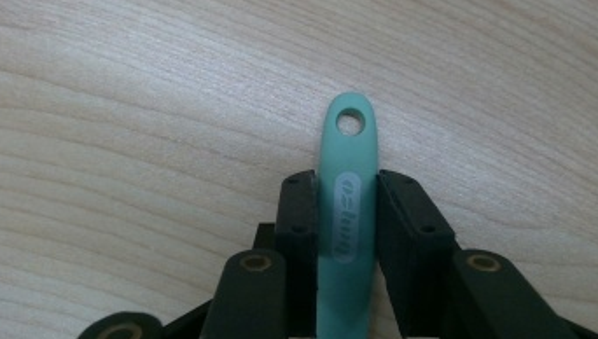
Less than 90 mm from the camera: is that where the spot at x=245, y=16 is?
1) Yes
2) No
2
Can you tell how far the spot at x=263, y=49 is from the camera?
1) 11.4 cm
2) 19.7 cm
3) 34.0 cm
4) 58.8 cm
1
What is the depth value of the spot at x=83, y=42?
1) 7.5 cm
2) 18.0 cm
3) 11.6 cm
3
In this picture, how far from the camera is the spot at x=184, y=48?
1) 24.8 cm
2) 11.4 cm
2
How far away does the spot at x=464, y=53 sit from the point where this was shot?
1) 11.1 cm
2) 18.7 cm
1
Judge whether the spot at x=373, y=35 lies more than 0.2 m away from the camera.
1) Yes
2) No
2
